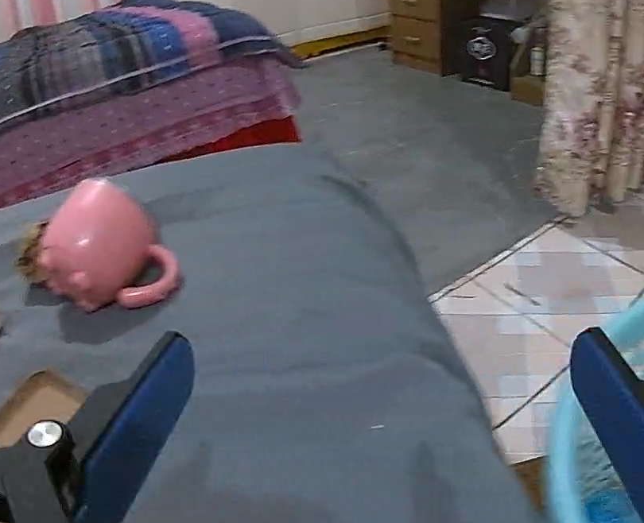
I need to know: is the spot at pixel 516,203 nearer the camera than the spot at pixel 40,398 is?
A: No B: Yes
A
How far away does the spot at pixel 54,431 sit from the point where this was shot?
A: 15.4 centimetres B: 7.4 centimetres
B
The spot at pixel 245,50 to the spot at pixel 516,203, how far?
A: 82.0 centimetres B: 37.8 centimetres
A
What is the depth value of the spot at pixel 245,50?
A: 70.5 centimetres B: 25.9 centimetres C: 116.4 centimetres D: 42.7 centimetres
C
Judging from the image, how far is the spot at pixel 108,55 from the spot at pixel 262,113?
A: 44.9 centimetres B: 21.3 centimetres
A
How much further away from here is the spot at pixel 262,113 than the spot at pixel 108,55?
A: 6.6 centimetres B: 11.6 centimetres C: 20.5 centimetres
C
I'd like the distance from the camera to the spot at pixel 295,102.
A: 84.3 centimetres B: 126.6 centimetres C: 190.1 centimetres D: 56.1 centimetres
B
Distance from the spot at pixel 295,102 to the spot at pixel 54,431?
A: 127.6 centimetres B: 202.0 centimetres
A
